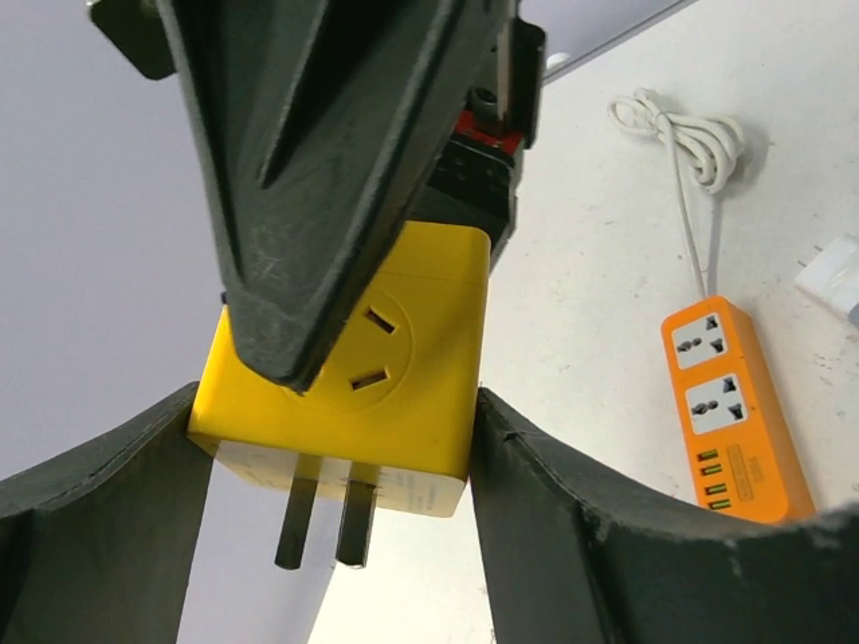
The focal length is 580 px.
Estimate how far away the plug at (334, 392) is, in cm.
11.9
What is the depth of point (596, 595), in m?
0.063
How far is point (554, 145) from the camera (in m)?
0.705
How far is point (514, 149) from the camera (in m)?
0.161
